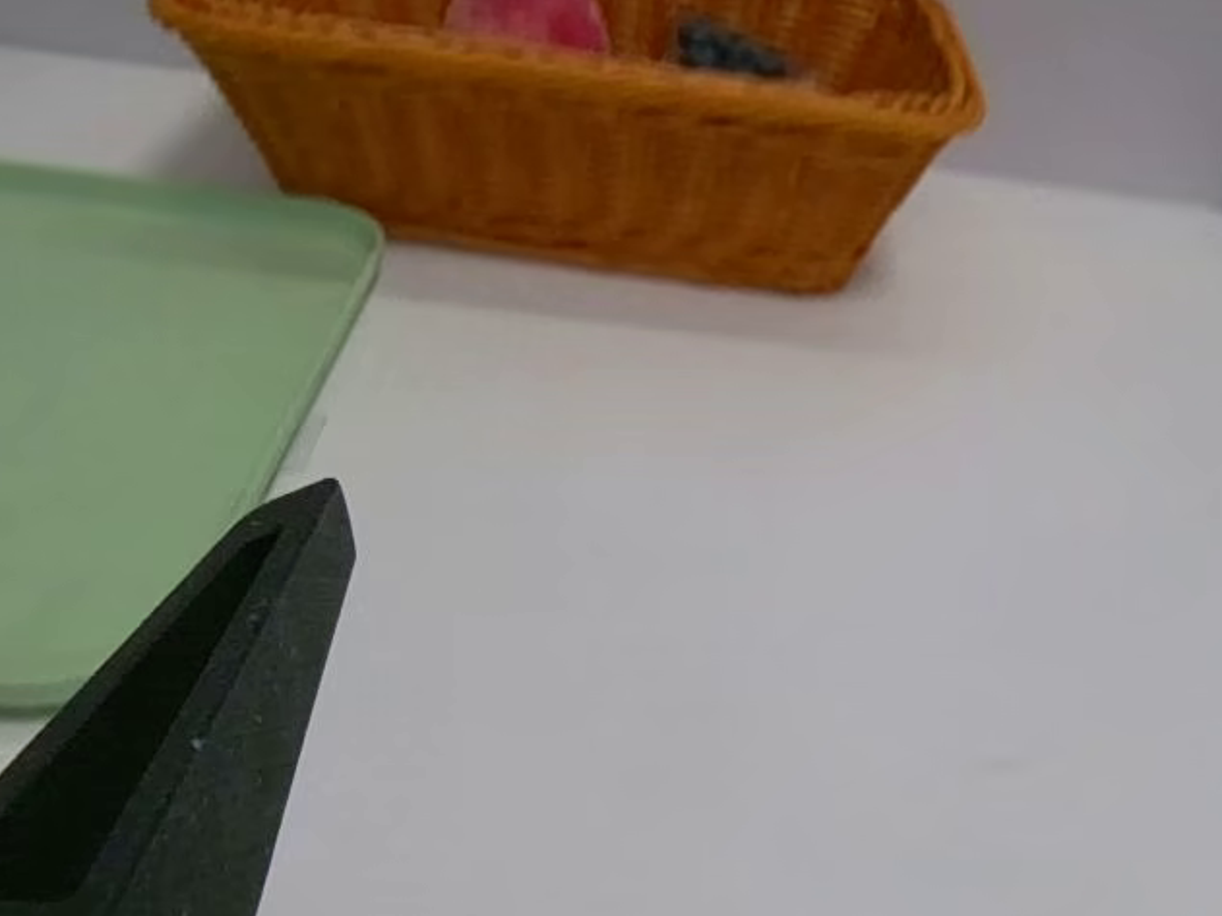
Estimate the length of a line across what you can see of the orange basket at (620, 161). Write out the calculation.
Real span ≈ 25.3 cm
Edge pixels: (182, 36), (937, 149)
Apparent span = √((937 − 182)² + (149 − 36)²) = 763 px
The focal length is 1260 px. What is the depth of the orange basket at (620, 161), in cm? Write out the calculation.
Depth = focal length × real span ÷ apparent span = 1260 × 25.3 ÷ 763 = 41.8 cm
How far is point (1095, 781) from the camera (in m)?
0.309
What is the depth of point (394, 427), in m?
0.385
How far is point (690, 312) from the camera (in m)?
0.470
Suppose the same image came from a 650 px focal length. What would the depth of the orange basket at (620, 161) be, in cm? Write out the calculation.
Depth = focal length × real span ÷ apparent span = 650 × 25.3 ÷ 763 = 21.6 cm
